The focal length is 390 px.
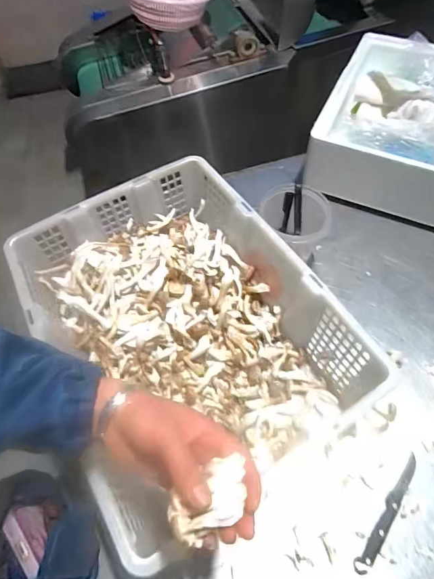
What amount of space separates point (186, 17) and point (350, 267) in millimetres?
920

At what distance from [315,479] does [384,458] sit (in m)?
0.103

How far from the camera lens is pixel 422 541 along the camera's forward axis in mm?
536

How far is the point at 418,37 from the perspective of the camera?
919mm

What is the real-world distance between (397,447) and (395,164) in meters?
0.491

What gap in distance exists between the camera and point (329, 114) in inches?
31.41

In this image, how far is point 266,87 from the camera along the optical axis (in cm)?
108.2

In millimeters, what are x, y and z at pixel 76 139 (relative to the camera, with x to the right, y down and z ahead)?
(-439, -470, 1175)

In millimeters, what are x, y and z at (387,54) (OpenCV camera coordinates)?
(444, -614, 961)

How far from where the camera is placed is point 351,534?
0.546 m

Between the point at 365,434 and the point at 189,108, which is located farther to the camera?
the point at 189,108

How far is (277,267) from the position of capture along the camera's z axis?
0.610 metres

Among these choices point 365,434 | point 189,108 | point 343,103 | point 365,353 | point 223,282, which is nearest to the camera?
point 365,353

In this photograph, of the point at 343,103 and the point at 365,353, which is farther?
the point at 343,103

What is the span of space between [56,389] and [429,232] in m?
0.758

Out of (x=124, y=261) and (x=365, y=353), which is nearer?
(x=365, y=353)

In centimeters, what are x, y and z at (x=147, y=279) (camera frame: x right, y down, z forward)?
(-11.3, -2.0, 63.4)

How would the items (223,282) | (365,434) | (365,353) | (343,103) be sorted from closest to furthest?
(365,353)
(365,434)
(223,282)
(343,103)

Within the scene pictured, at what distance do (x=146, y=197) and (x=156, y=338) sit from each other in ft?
0.819

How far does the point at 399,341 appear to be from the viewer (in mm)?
677

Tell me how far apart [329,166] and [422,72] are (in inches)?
17.05

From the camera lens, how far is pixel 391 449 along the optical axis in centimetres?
58.9

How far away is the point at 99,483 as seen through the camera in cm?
42.6
